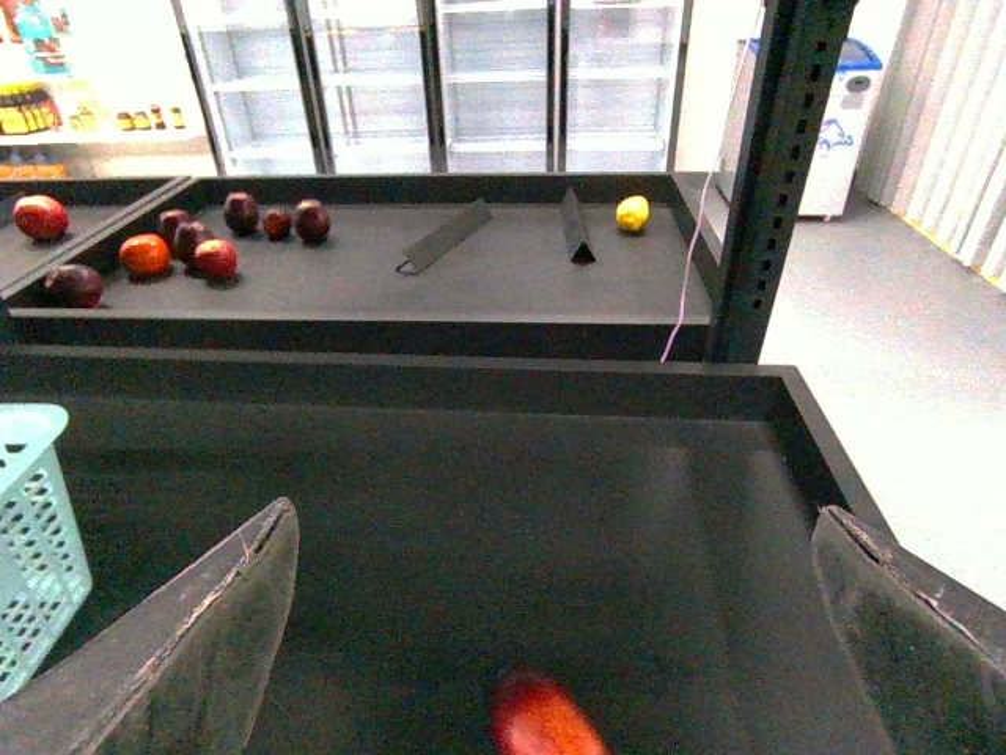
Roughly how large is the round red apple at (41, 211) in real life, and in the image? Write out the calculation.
Physical size ≈ 9.7 cm
Endpoints: (41, 195), (41, 239)
Size in pixels = 239 - 195 = 44 px
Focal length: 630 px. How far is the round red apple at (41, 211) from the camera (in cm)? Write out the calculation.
Depth = focal length · physical size / size in pixels = 630 · 9.7 / 44 = 138.9 cm
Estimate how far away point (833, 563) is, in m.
0.096
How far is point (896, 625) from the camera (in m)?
0.081
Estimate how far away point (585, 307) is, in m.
1.065
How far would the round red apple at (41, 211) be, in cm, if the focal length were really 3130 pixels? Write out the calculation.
Depth = focal length · physical size / size in pixels = 3130 · 9.7 / 44 = 690.0 cm
